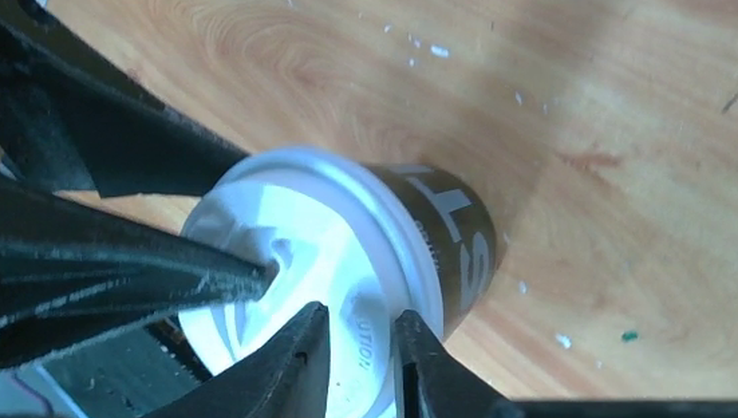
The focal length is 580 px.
Query: Is point <208, 287> nearer the camera than point <18, 229> is? Answer yes or no.
Result: No.
Query: Camera-to-point <595, 93> range? Report lengths in inches.
Result: 8.0
Query: Is it more than 10 inches from the camera to point <2, 237>? Answer yes or no.
Result: No.
Query: Which of point <204, 6> or point <280, 374> is the shorter distance from the camera?
Result: point <280, 374>
Query: From this vantage point, how far off is point <516, 140>? Report lengths in inches.
Result: 8.8
Query: Judging from the image, how far is point <516, 140> from point <280, 374>? Report lengths in inches.
Result: 6.1
Query: What's the 3D distance point <18, 229> to point <595, 93>? Report lengths in inches.
Result: 7.1
